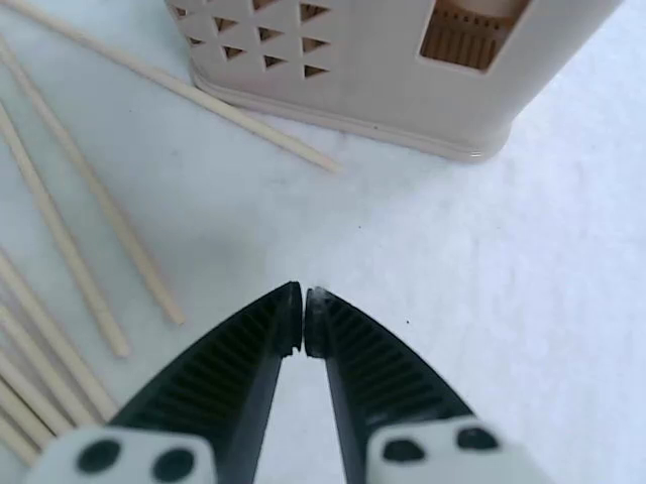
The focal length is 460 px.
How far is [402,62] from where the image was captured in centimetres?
15.3

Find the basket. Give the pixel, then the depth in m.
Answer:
(373, 71), 0.163 m

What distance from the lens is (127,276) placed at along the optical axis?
0.631ft

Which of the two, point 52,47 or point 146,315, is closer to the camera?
point 146,315

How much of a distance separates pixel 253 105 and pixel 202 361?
0.138 meters

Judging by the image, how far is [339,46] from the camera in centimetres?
15.5

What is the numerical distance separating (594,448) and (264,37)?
196 millimetres

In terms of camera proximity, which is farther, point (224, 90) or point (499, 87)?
point (224, 90)

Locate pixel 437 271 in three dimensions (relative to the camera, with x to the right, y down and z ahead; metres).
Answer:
(0.050, 0.015, 0.191)

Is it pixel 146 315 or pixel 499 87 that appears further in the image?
pixel 146 315

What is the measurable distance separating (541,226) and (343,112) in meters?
0.097

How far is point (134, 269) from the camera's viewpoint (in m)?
0.193

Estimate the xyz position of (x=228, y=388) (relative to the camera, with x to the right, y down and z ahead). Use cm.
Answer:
(-1.8, 3.1, 9.4)

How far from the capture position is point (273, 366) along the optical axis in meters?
0.115

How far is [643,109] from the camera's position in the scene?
0.685 feet

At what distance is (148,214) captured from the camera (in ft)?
0.653

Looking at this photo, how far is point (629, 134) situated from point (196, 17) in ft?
0.623

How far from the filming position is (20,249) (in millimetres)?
196
